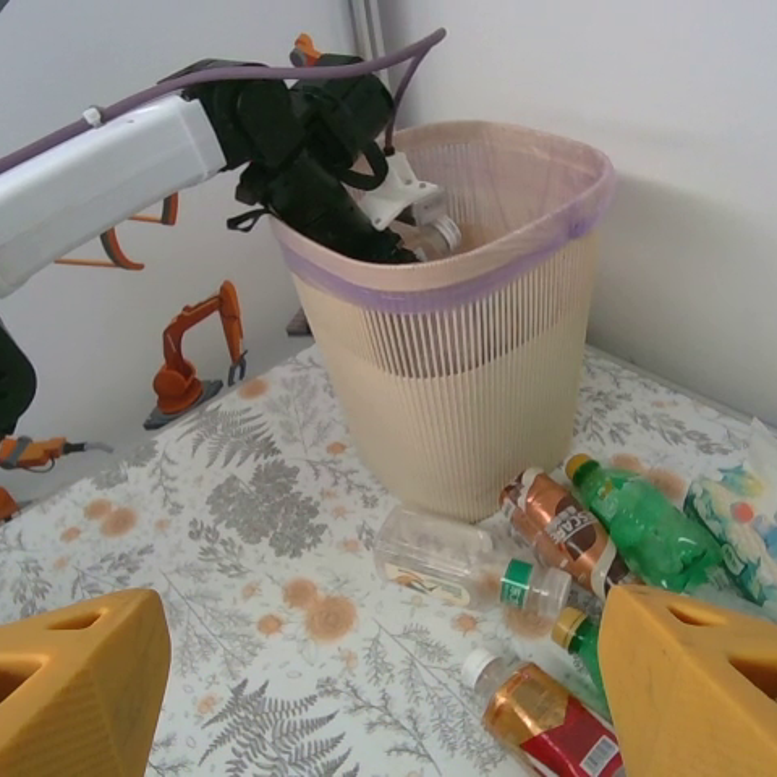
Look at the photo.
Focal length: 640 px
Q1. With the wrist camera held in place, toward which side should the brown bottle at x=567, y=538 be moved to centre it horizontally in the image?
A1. left

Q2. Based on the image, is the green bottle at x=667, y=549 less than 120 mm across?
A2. yep

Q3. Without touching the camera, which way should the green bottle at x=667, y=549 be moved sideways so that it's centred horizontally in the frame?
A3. left

